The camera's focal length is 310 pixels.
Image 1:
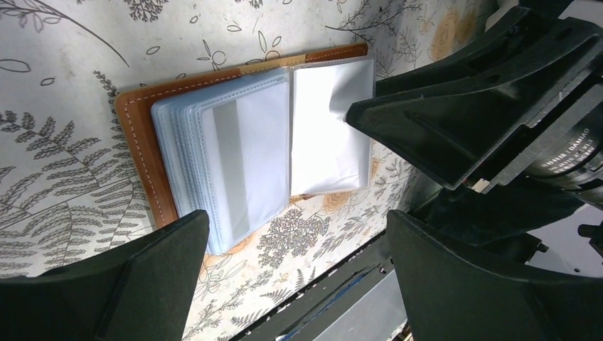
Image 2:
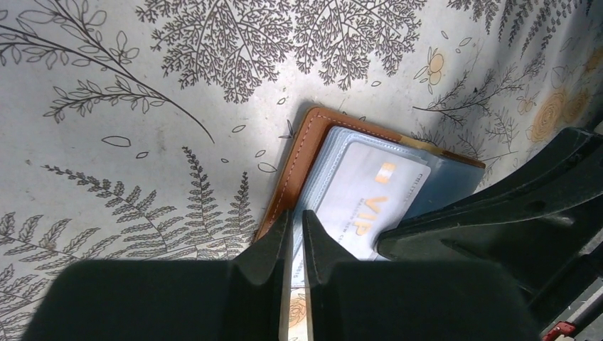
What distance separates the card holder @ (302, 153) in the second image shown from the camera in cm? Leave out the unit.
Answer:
13.9
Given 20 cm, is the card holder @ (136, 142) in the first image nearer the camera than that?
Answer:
yep
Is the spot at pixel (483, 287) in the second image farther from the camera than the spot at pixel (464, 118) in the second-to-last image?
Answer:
nope
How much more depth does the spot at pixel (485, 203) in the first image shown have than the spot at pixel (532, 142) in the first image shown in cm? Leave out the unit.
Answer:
18.2
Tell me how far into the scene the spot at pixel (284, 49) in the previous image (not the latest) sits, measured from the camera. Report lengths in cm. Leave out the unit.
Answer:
16.4
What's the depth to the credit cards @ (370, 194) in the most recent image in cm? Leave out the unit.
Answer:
16.0
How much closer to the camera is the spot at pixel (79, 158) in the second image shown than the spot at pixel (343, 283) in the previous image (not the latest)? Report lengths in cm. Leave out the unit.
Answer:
28.6
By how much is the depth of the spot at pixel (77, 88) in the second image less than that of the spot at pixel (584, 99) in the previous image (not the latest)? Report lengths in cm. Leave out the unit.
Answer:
5.5
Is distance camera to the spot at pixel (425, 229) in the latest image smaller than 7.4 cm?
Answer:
nope
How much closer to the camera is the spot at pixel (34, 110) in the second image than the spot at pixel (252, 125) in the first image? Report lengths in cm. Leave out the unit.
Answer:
6.3
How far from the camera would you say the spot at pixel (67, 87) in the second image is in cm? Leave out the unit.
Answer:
9.3
